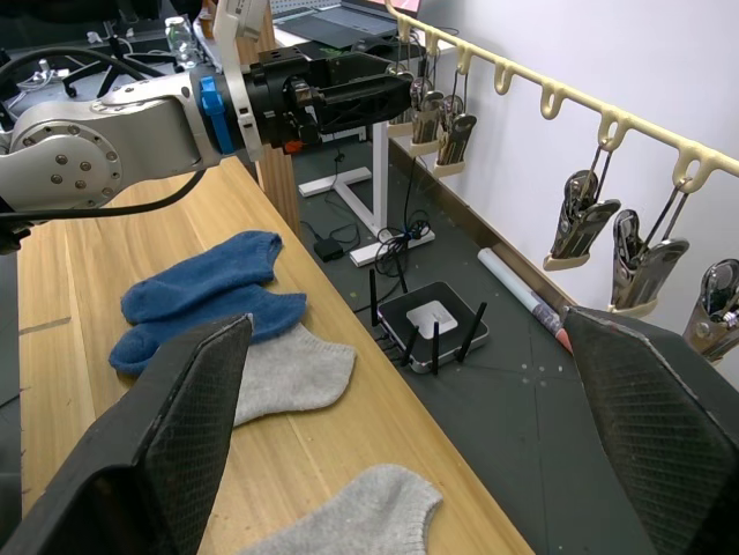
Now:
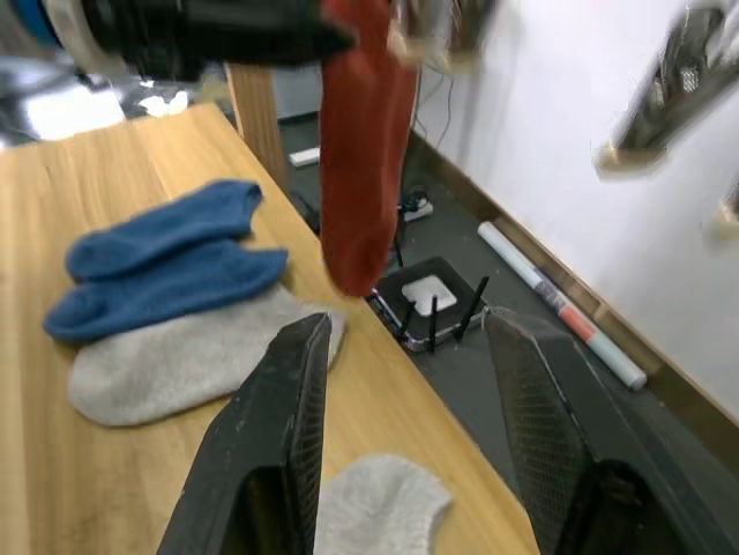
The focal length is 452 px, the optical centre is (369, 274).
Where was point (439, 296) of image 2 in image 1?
[441, 320]
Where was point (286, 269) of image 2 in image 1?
[306, 310]
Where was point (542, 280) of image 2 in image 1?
[539, 303]
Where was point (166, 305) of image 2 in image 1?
hidden
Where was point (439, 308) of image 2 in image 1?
[441, 331]
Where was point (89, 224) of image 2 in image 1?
[136, 272]
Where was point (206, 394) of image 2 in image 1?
[243, 417]
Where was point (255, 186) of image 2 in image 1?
[277, 237]
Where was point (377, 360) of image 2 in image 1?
[381, 387]
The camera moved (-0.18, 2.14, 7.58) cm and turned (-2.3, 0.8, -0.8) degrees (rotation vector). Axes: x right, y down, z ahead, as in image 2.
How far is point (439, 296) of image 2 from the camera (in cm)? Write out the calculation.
Same point in image 1: (441, 320)
Lens distortion: small
Corrected for the turn = (441, 320) rotated by (2.3, -0.8, 0.8) degrees = (434, 303)
Shift in y = 303 - 296 = 7 px, too small to triangulate
Depth ≈ 117.6 cm
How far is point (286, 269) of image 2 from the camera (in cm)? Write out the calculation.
Same point in image 1: (306, 310)
Lens distortion: small
Corrected for the turn = (306, 310) rotated by (2.3, -0.8, 0.8) degrees = (299, 291)
Shift in y = 291 - 269 = 22 px
Pixels from centre = 291 - 274 = 17 px
Depth = (focal length · move down - pixels from centre · move ahead) / shift = (452 · 2.14 - 17 · 7.58) / 22 = (967.28 - 128.86) / 22 = 838.42 / 22 = 38.1 cm
